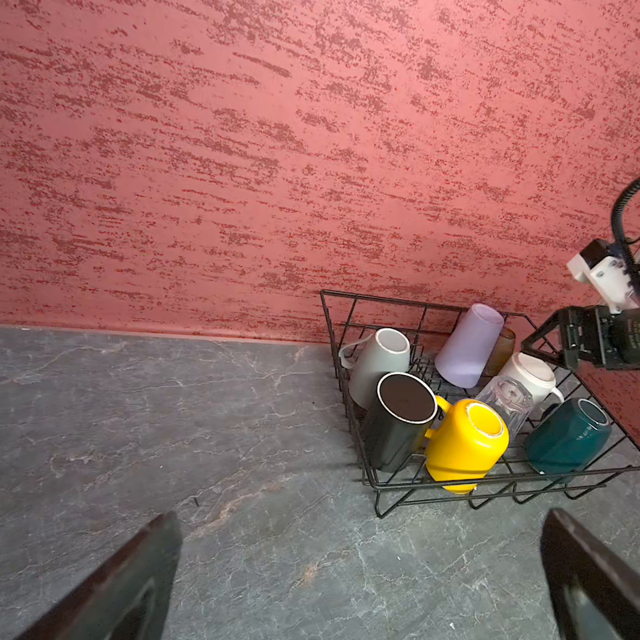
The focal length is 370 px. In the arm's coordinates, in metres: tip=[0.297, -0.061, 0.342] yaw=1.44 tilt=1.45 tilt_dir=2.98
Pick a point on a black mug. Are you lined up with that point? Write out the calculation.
Black mug: pixel (402, 413)
Spot straight below the gripper: below the image
Gap right in the image ≈ 0.119 m
Gap up in the image ≈ 0.258 m
Image right, in the arm's axes = (cos(yaw), sin(yaw)) = (cos(1.44), sin(1.44)) = (0.130, 0.991)
Image up, in the arm's axes = (-sin(yaw), cos(yaw)) = (-0.991, 0.130)
Move = gap right × image right + gap up × image up = 0.119 × (0.130, 0.991) + 0.258 × (-0.991, 0.130) = (-0.240, 0.151) m
New position = tip + move = (0.297, -0.061) + (-0.240, 0.151) = (0.057, 0.090) m
Length of the move = √((-0.240)² + 0.151²) = 0.284 m
Lined up (within 0.02 m)? 0.284 ≥ 0.02, so no
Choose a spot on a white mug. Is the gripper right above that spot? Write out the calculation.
White mug: pixel (383, 357)
Spot straight below the gripper: below the image
Gap right in the image ≈ 0.103 m
Gap up in the image ≈ 0.352 m
Image right, in the arm's axes = (cos(yaw), sin(yaw)) = (cos(1.44), sin(1.44)) = (0.130, 0.991)
Image up, in the arm's axes = (-sin(yaw), cos(yaw)) = (-0.991, 0.130)
Move = gap right × image right + gap up × image up = 0.103 × (0.130, 0.991) + 0.352 × (-0.991, 0.130) = (-0.335, 0.148) m
New position = tip + move = (0.297, -0.061) + (-0.335, 0.148) = (-0.038, 0.087) m
Length of the move = √((-0.335)² + 0.148²) = 0.366 m
Lined up (within 0.02 m)? 0.366 ≥ 0.02, so no
